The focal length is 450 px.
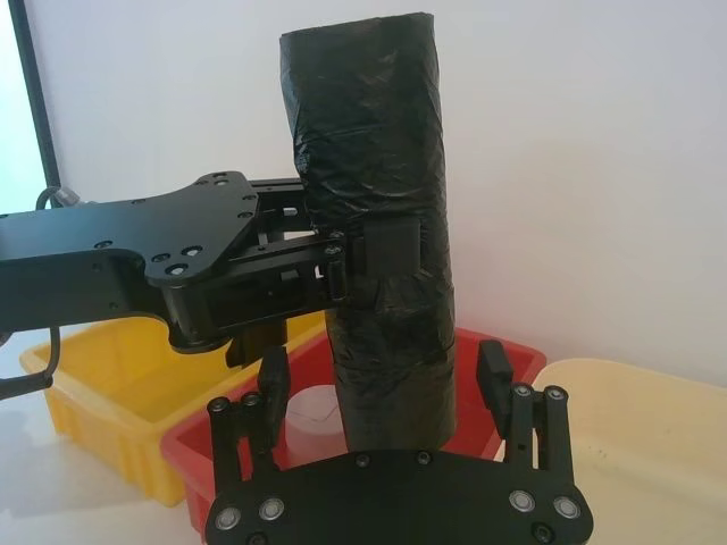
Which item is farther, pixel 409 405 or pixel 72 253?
pixel 409 405

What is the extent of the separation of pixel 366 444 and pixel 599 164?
27.6cm

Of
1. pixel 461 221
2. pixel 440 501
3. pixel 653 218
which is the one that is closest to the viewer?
pixel 440 501

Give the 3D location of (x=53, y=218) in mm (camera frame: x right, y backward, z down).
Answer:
(-108, -153, -19)

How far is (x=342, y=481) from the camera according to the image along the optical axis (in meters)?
0.108

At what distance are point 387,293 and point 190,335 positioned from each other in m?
0.061

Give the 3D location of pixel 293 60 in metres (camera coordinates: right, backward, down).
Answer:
(-0.020, -0.125, -0.060)

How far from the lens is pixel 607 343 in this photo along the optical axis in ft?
1.198

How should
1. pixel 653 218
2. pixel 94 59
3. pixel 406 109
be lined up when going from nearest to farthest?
pixel 406 109 → pixel 653 218 → pixel 94 59

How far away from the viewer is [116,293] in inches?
5.31

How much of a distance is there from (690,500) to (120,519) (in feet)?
1.268

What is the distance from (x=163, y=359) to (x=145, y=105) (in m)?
0.356

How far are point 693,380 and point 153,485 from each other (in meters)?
0.400

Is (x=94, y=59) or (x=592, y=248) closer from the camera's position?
(x=592, y=248)

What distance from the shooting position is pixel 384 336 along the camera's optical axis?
151 millimetres

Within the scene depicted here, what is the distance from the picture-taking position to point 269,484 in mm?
108

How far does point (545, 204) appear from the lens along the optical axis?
36.1 cm

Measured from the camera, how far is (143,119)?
60.6cm

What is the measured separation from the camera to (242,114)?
50.5cm

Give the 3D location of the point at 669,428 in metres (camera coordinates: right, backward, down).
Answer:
(0.220, -0.320, 0.114)

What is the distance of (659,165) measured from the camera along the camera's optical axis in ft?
1.016

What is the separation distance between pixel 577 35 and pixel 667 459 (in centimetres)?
31.4

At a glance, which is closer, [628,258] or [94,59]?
[628,258]
